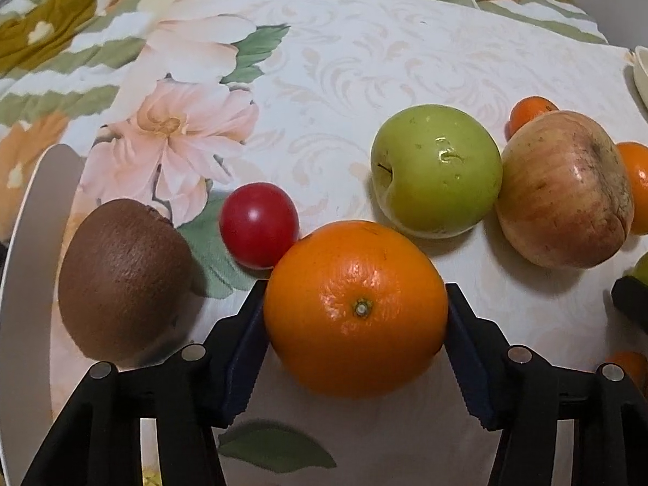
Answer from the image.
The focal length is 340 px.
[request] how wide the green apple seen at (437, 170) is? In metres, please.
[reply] Probably around 0.051 metres.
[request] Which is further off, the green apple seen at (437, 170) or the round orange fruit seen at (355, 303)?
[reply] The green apple lies farther out.
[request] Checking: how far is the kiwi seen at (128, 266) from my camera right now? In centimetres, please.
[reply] 8.9 centimetres from the camera.
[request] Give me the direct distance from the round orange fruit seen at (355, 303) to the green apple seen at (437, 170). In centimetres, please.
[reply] Approximately 5.5 centimetres.
